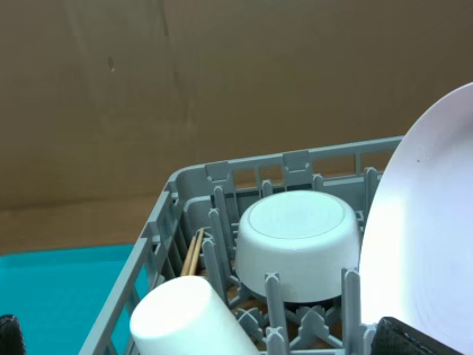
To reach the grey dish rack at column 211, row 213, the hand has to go right.
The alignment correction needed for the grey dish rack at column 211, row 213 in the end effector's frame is 1.4 cm to the right and 9.8 cm down.
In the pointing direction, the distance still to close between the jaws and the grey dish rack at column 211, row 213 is 26.8 cm.
